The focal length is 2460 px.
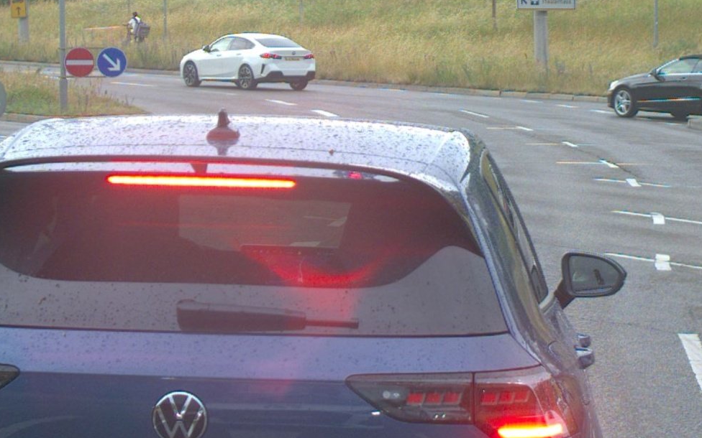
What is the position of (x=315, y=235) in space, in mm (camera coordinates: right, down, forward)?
(-73, 34, 5088)

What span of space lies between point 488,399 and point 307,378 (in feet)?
1.19

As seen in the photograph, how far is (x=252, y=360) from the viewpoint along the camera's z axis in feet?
16.2

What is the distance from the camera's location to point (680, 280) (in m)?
19.2

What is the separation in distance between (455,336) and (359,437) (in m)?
0.27

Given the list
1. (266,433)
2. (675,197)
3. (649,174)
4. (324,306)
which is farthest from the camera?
(649,174)

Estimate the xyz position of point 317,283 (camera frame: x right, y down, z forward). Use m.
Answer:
(-0.07, 0.13, 5.05)

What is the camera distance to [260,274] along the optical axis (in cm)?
507

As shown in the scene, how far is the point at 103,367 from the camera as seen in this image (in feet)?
16.1

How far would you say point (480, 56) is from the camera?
72.8 meters

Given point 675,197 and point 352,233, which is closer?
point 352,233

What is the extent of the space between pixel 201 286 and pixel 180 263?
86 cm

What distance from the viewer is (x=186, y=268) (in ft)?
16.5

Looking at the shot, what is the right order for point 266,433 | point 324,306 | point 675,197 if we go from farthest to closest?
point 675,197 → point 324,306 → point 266,433

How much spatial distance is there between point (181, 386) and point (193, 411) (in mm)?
71

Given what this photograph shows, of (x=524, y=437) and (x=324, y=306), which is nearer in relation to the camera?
(x=524, y=437)

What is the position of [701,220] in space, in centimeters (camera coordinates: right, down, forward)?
(360, 2, 2533)

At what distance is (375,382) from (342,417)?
102mm

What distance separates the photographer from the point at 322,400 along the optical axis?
486 centimetres

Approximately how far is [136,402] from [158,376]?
8 centimetres

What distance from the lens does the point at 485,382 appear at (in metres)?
4.91

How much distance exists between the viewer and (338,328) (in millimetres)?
4978

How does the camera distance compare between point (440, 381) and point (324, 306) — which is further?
point (324, 306)
